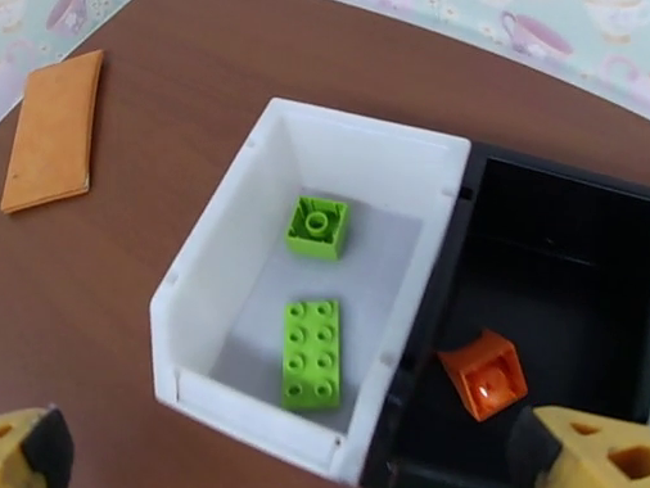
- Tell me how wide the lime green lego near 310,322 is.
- Around 3.1 cm across.
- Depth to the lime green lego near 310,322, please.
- 30.0 cm.
